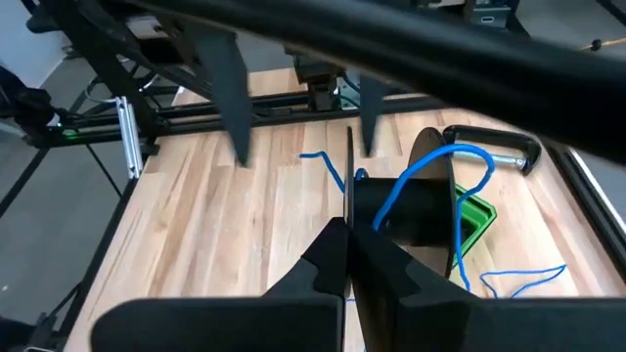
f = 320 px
The depth of point [162, 174] is 59.5 centimeters.
When point [467, 117] and the spool near [416, 220] are compared by distance to the camera, the closer is the spool near [416, 220].
Comparing point [131, 103] and point [397, 239], the more distant object is point [131, 103].
Point [285, 171] has a depth from the camera of 55.8 centimeters.
Weighing point [82, 308] against point [277, 84] for camera distance, the nearer is point [82, 308].
